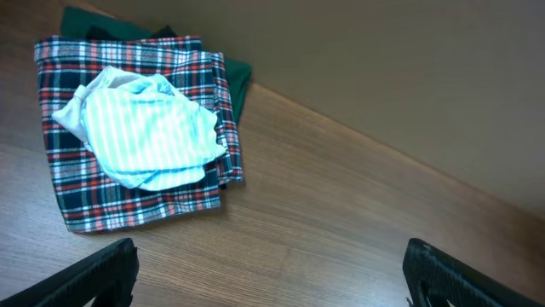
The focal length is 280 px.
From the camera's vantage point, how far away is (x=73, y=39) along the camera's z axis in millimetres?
333

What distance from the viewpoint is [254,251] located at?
1.422 feet

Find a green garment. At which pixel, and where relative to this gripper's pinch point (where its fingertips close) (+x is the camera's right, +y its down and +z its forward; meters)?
[238,77], offset (-0.060, -0.171, 0.399)

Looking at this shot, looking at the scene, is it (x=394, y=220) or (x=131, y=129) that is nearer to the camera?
(x=131, y=129)

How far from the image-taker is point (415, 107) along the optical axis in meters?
0.491

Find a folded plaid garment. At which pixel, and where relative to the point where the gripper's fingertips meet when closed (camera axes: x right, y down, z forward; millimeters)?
(128,188), offset (-167, 5, 223)

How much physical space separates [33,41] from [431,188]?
79.2 centimetres

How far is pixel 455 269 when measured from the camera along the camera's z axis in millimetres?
70

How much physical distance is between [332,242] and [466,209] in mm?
381

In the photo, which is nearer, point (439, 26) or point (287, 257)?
point (439, 26)

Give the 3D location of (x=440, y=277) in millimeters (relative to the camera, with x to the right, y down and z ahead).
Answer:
(46, 34, 75)

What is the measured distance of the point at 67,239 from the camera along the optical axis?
1.156 ft

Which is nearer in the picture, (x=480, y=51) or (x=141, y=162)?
(x=141, y=162)

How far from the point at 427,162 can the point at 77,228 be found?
670mm

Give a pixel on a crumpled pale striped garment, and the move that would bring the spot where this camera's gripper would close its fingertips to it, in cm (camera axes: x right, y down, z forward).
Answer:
(146,128), offset (-14.4, -6.3, 21.9)

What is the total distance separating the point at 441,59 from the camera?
0.392 m

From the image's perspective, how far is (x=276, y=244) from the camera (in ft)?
1.477

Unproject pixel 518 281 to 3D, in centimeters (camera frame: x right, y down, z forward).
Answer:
(55.8, 29.0, 62.4)

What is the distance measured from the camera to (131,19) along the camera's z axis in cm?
48.0

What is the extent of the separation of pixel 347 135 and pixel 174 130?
1.232ft
